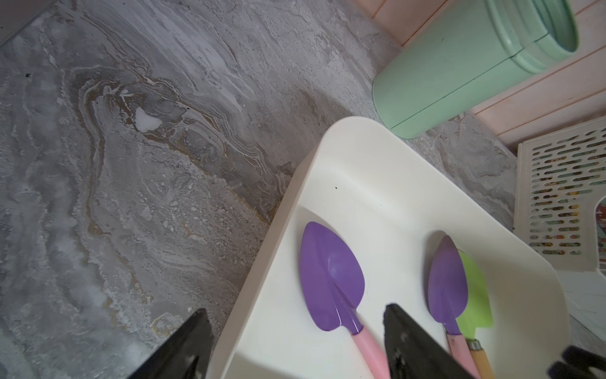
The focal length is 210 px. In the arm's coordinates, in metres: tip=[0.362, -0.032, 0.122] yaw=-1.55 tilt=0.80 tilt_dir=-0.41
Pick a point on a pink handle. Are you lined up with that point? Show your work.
Pink handle: at (373, 354)
Going straight down, the gripper lands at: (250, 281)
Gap right in the picture ≈ 0.124 m
Gap up in the picture ≈ -0.070 m
Picture right, in the arm's axes = (cos(yaw), sin(yaw)) = (cos(-1.55), sin(-1.55)) = (0.021, -1.000)
Picture up, in the arm's axes = (-sin(yaw), cos(yaw)) = (1.000, 0.021)
Move = gap right × picture right + gap up × picture up = 0.124 × (0.021, -1.000) + (-0.070) × (1.000, 0.021) = (-0.067, -0.125) m
New position = tip + move = (0.362, -0.032) + (-0.067, -0.125) = (0.295, -0.157) m
Distance to move = √((-0.067)² + (-0.125)²) = 0.142 m
Lined up (within 0.02 m)? 0.142 ≥ 0.02, so no
